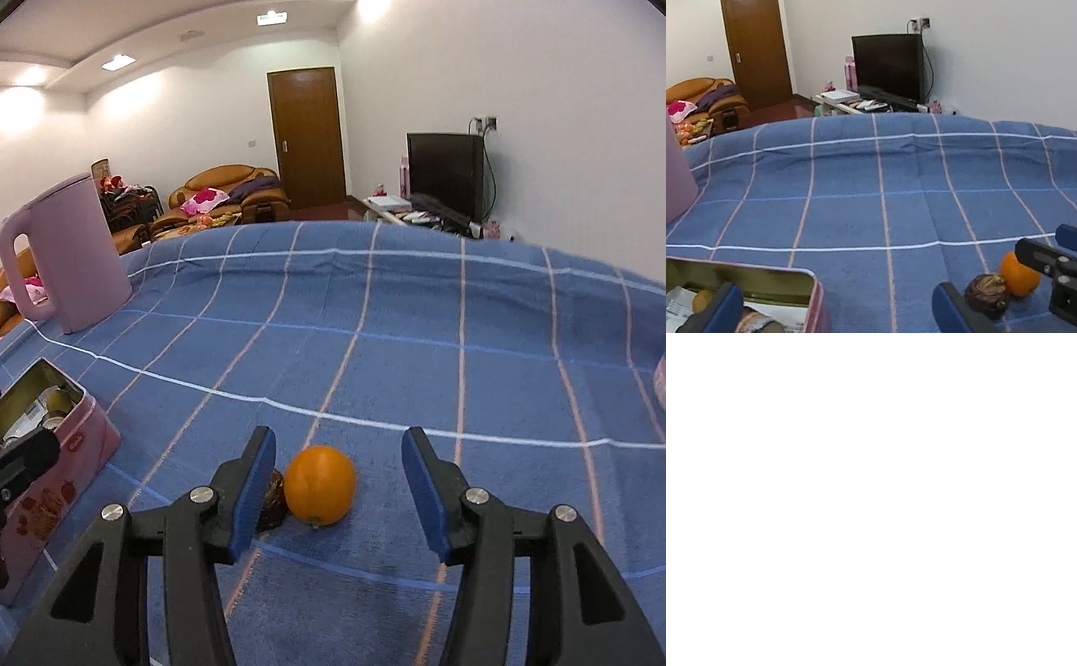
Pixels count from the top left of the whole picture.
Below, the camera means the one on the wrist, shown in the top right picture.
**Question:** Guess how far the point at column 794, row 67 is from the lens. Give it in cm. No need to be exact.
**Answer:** 405 centimeters.

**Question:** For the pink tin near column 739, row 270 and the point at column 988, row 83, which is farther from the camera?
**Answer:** The point at column 988, row 83.

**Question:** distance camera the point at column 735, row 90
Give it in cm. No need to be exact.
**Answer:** 314 centimeters.

